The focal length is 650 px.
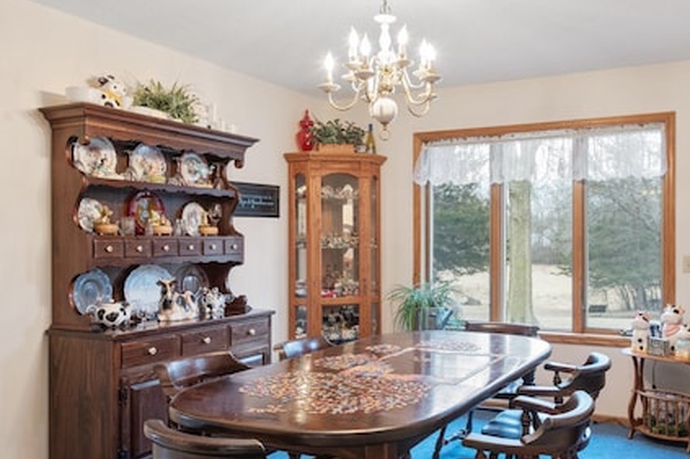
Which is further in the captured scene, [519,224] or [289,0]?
[519,224]

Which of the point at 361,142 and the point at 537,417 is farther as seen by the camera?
the point at 361,142

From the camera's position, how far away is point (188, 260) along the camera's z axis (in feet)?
13.2

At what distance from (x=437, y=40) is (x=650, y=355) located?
246 centimetres

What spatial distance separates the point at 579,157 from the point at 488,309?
54.8 inches

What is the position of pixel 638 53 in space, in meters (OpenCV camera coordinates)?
(1.96, -1.17, 4.28)

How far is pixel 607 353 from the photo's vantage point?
183 inches

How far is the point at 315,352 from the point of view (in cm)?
337

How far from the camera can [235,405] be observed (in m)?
2.27

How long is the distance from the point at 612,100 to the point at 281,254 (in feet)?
9.11

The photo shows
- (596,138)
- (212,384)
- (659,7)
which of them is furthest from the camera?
(596,138)

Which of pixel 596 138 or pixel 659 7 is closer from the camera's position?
pixel 659 7

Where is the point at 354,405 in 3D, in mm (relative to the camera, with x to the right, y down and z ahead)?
(35, 606, 2218)

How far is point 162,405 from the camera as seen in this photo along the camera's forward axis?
3.59m

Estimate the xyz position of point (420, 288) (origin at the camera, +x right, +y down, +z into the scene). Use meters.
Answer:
(0.62, 0.48, 5.29)

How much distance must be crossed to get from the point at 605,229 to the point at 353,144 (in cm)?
210

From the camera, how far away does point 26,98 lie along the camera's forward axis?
3542mm

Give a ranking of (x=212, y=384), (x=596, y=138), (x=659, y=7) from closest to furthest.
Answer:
(x=212, y=384), (x=659, y=7), (x=596, y=138)

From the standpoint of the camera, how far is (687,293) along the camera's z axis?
14.4ft

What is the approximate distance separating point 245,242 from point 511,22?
7.96 feet

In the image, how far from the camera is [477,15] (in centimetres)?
361

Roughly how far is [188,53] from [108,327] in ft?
6.40

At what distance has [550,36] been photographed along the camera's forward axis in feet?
13.0
